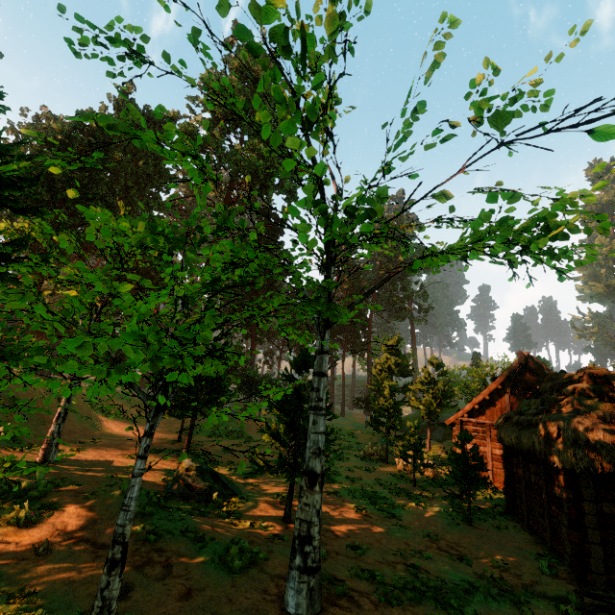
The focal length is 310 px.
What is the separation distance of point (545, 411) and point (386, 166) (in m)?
12.1

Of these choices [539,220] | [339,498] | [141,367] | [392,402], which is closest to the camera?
[141,367]

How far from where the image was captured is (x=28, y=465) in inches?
497

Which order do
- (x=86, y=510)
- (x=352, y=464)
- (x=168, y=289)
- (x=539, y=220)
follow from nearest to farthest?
(x=168, y=289) → (x=539, y=220) → (x=86, y=510) → (x=352, y=464)

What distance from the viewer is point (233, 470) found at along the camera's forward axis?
16578mm

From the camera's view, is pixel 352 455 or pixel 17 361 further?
pixel 352 455

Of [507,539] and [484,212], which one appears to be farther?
[507,539]

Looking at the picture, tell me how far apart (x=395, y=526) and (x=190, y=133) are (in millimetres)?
41206

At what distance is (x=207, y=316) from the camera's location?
4.19m

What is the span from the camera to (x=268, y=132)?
614 centimetres

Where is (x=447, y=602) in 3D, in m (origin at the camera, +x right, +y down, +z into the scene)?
(3.45, 7.29, 7.59)

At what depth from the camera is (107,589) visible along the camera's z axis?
471 centimetres

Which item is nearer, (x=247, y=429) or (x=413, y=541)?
(x=413, y=541)

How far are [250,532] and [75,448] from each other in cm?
1312

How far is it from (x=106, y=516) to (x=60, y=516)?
3.91ft

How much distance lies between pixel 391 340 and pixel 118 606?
33400 millimetres

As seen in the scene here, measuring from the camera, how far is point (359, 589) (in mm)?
7414

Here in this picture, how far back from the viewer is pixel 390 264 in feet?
200

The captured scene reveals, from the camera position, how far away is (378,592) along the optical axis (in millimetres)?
7461

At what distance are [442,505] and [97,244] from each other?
1751cm

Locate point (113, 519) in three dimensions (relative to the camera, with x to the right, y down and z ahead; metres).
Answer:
(-5.32, 5.82, 8.45)

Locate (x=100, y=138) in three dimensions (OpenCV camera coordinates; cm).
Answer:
(-2027, -1650, 3009)

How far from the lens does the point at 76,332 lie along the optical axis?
628 centimetres
